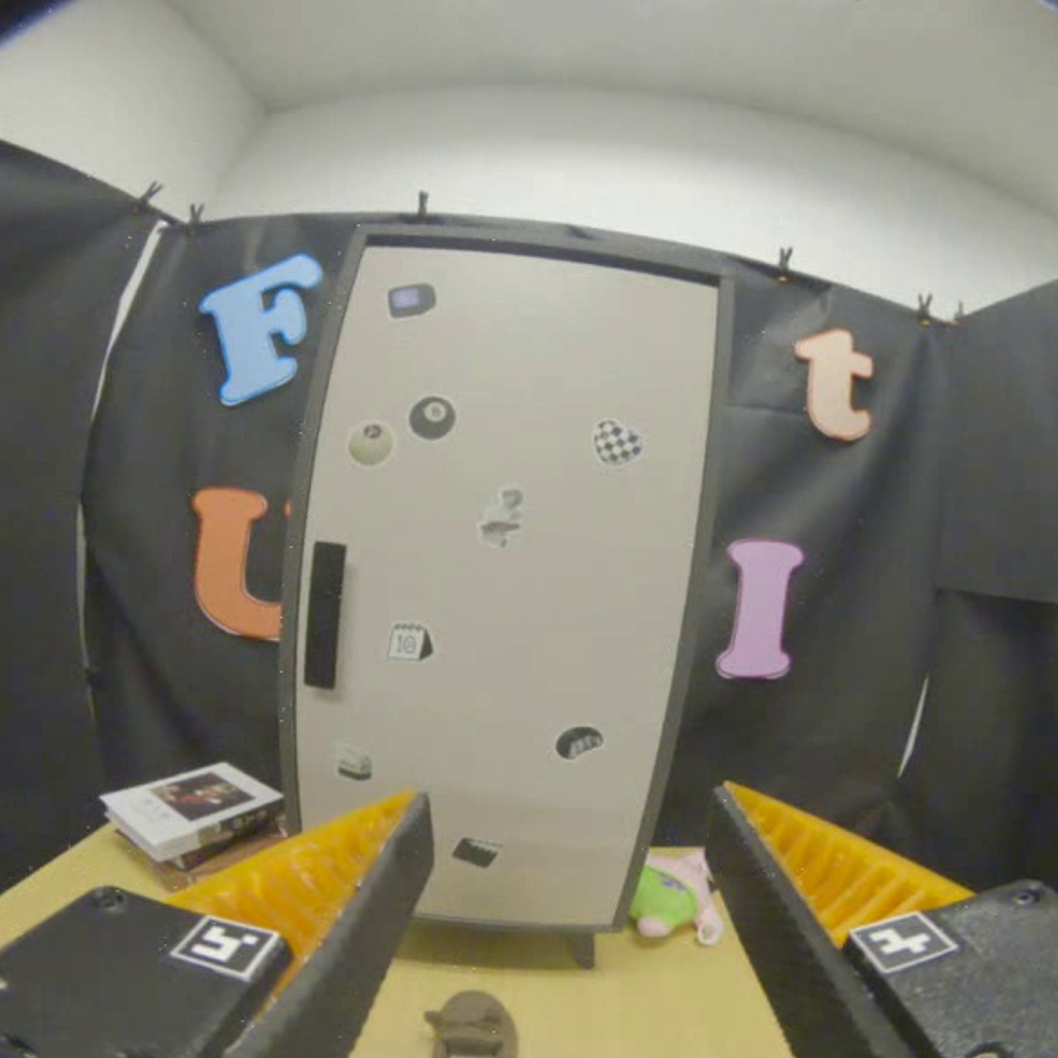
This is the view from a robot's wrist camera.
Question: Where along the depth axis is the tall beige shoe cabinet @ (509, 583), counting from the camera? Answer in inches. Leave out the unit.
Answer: 21.6

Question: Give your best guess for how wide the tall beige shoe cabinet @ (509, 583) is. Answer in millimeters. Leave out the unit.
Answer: 398

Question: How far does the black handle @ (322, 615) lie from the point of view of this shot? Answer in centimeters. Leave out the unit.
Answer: 53.5

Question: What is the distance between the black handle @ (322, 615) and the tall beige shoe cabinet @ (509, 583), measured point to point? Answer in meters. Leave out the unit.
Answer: 0.186

